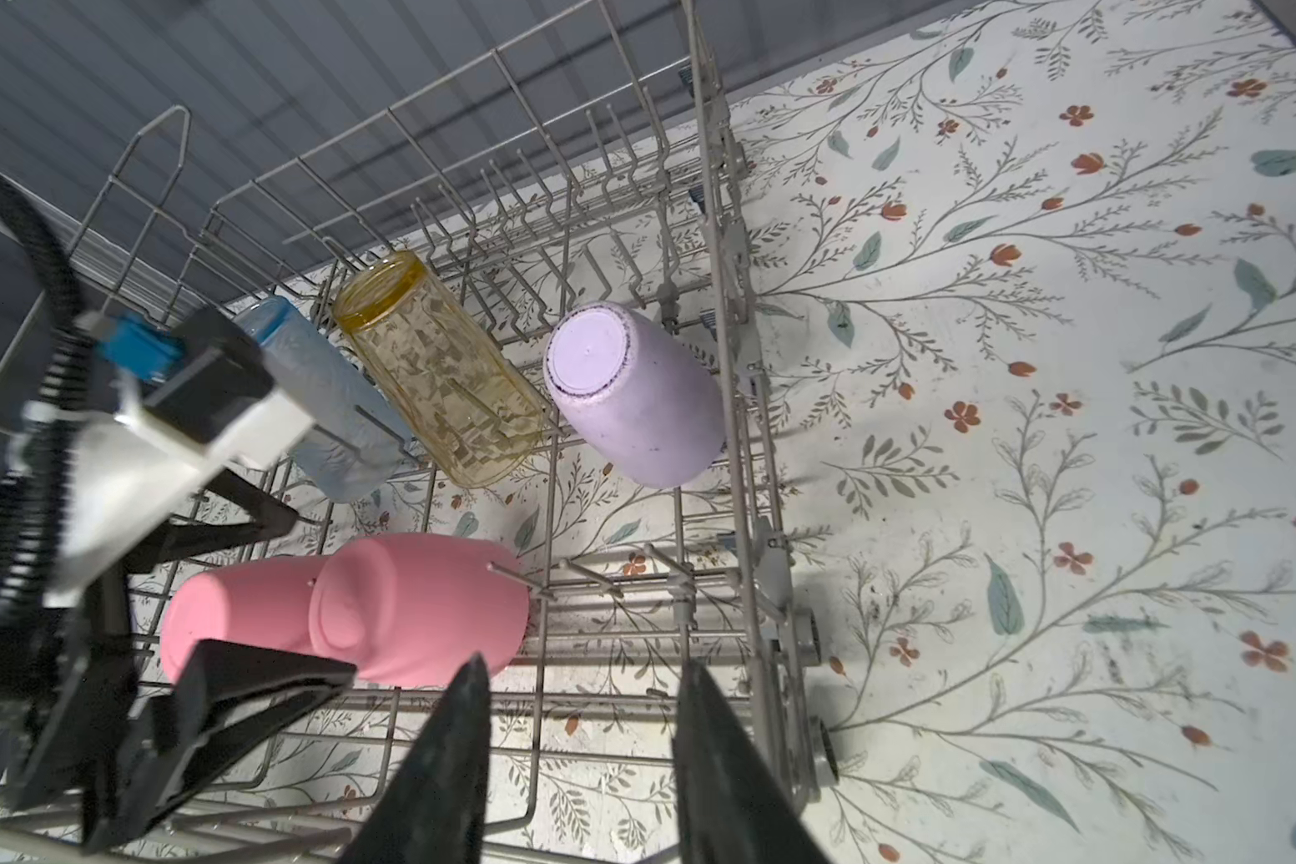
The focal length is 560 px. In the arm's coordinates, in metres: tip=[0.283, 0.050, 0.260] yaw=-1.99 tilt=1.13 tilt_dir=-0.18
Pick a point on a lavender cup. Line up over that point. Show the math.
Lavender cup: pixel (630, 387)
Where the gripper would land: (811, 759)
Offset right in the image ≈ -0.031 m
Offset up in the image ≈ 0.128 m
Image right, in the arm's axes = (cos(yaw), sin(yaw)) = (cos(-1.99), sin(-1.99)) = (-0.407, -0.913)
Image up, in the arm's axes = (-sin(yaw), cos(yaw)) = (0.913, -0.407)
Move = offset right × image right + offset up × image up = -0.031 × (-0.407, -0.913) + 0.128 × (0.913, -0.407) = (0.129, -0.024) m
Target = tip + move = (0.283, 0.050) + (0.129, -0.024) = (0.412, 0.026) m
Length of the move = √(0.129² + (-0.024)²) = 0.131 m
Lined up before the move (within 0.02 m)? 0.131 ≥ 0.02, so no
